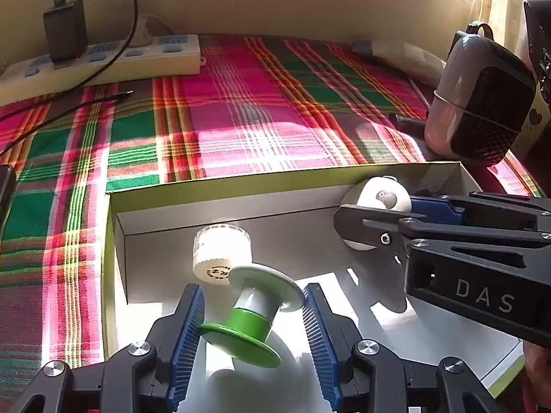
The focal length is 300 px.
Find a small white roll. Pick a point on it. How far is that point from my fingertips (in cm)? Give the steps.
Where the fingertips would meet: at (252, 292), depth ≈ 13.1 cm
Small white roll: at (222, 246), depth ≈ 12.7 cm
Ahead = object depth - fingertip depth = 12.7 - 13.1 = -0.4 cm
Right of the fingertips ≈ -1.3 cm
Down from the fingertips ≈ -2.2 cm
Distance = √(ahead² + right² + down²) = √((-0.4)² + (-1.3)² + (-2.2)²) = 2.6 cm
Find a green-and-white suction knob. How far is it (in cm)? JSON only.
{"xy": [267, 291], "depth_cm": 11.1}
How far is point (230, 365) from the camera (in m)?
0.119
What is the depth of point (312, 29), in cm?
40.9
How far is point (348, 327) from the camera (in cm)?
8.7
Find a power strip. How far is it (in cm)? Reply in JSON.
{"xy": [169, 56], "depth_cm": 26.3}
